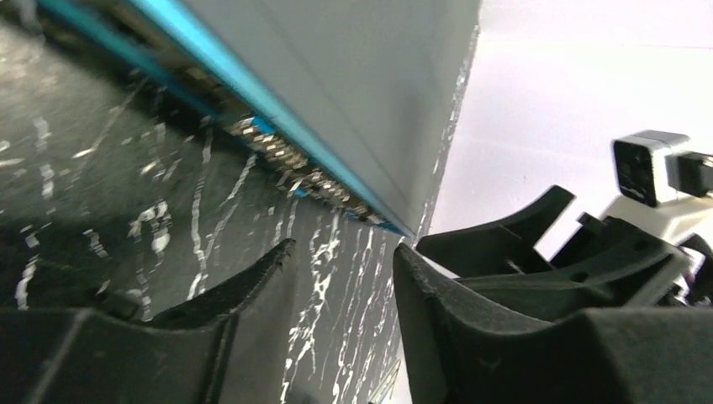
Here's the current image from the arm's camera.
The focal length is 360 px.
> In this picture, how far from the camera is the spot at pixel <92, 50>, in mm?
~96 mm
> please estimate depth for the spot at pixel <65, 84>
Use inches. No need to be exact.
~4 in
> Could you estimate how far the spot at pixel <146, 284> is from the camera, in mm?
~131 mm
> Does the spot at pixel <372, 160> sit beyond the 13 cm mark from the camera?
yep
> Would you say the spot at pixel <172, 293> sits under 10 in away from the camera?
yep
